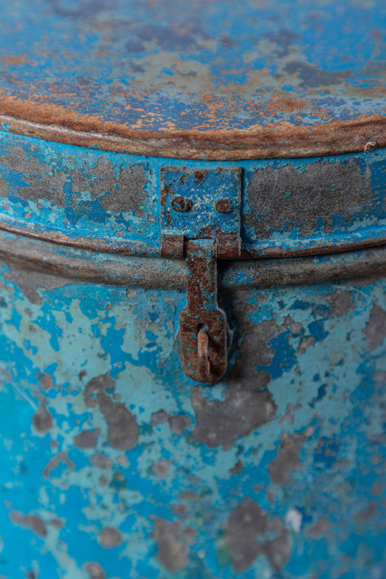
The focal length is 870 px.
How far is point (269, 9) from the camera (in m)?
0.39
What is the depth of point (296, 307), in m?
0.32
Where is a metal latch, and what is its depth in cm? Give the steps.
Position in the image: (202, 246)
Endpoints: (200, 170), (207, 382)
Size in pixels = √((207 - 200)² + (382 - 170)²) = 212 px
Real size ≈ 7.3 cm
Depth = focal length × real size / size in pixels = 870 × 7.3 / 212 = 30.0 cm
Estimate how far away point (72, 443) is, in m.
0.35
